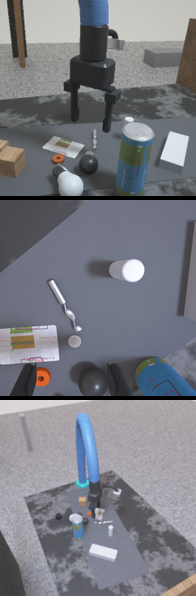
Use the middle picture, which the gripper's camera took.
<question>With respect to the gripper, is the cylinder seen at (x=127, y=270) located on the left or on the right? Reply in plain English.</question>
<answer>Pretty sure it's right.</answer>
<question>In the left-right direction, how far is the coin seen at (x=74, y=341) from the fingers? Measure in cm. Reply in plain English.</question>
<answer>0.4 cm to the right to line up with the coin seen at (x=74, y=341).</answer>
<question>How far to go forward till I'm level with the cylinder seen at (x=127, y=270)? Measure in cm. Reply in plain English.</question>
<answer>Something like 1.6 cm.</answer>
